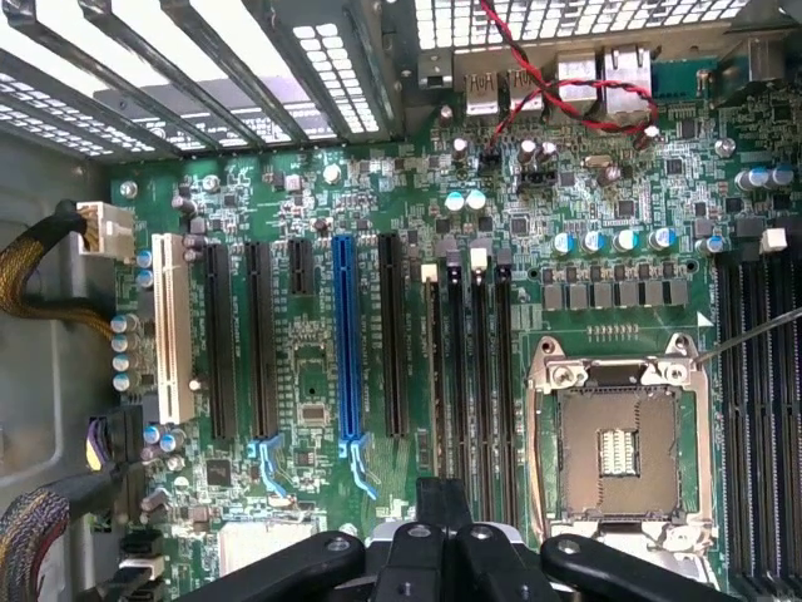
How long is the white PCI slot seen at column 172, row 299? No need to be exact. 3 inches.
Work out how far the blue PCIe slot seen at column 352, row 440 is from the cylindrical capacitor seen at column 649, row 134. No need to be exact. 7 inches.
